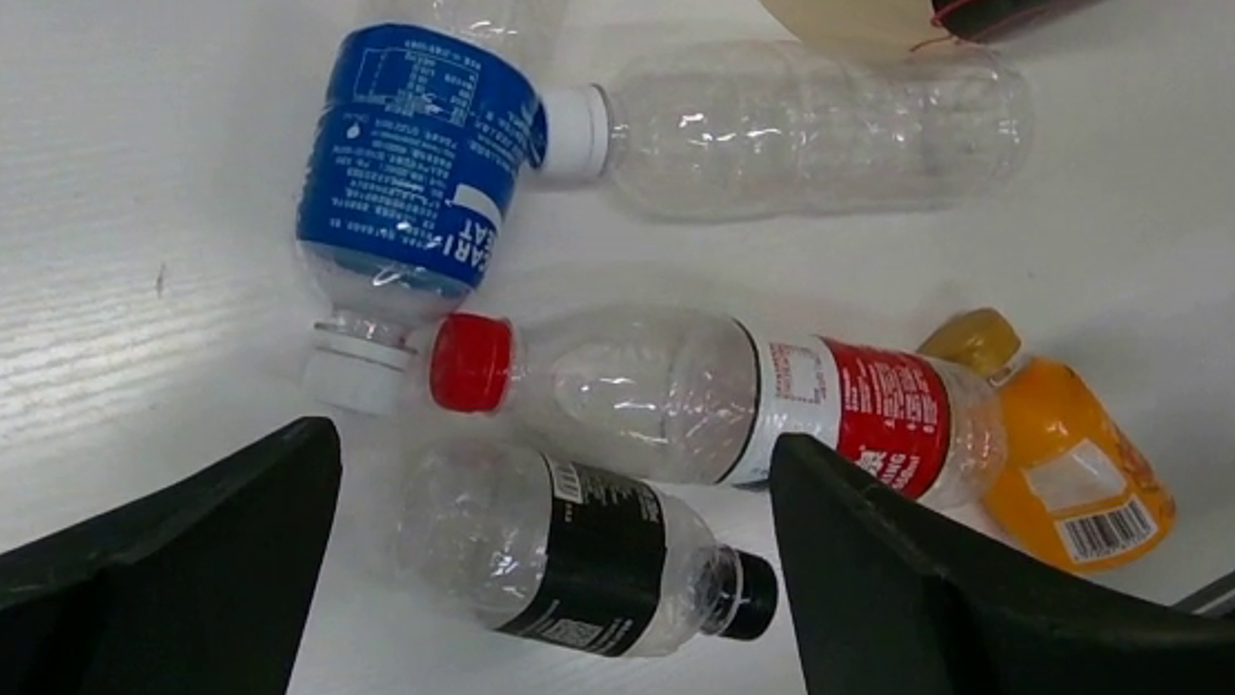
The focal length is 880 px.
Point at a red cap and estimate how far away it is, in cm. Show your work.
Position in the image: (475, 346)
Endpoints: (470, 315), (470, 410)
Span in pixels = 410 - 315 = 95 px
Real span ~ 3.1 cm
Depth = focal length * real span / span in pixels = 880 * 3.1 / 95 = 28.7 cm
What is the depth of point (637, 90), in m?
0.315
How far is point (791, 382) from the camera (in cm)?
30.1
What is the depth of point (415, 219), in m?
0.252
